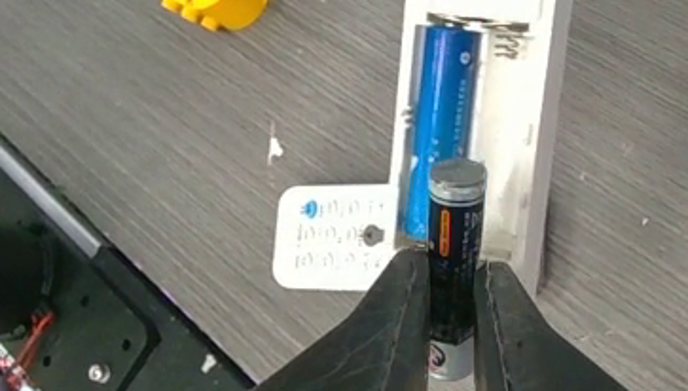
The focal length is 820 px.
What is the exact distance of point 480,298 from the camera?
0.127 metres

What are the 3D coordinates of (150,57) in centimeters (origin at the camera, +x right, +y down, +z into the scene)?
(-11.1, -8.1, 50.1)

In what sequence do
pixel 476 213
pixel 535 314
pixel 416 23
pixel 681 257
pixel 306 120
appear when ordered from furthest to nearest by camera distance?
pixel 306 120 → pixel 681 257 → pixel 416 23 → pixel 476 213 → pixel 535 314

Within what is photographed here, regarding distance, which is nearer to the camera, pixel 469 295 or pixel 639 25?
pixel 469 295

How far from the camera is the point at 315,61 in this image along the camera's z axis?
0.440m

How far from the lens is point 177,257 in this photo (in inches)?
18.15

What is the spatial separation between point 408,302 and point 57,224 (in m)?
0.425

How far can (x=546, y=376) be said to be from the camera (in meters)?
0.088

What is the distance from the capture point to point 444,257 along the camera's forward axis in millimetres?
140

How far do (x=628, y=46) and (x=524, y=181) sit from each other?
23.1 centimetres

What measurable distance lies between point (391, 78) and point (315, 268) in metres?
0.103

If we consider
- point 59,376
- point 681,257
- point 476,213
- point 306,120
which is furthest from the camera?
point 59,376

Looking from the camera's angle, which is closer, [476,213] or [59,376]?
[476,213]

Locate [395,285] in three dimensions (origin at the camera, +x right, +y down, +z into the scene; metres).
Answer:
(0.008, 0.014, 0.126)

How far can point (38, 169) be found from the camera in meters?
0.531

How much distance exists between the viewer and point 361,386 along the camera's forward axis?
3.47 inches

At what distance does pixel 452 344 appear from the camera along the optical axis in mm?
151

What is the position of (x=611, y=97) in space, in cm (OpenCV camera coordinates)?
(12.0, -4.4, 35.4)

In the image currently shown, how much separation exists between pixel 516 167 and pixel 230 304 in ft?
0.995

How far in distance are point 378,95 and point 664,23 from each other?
144 mm

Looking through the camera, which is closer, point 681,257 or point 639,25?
point 681,257

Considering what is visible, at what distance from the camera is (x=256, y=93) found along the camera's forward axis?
45.6 centimetres

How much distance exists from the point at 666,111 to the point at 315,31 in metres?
0.192
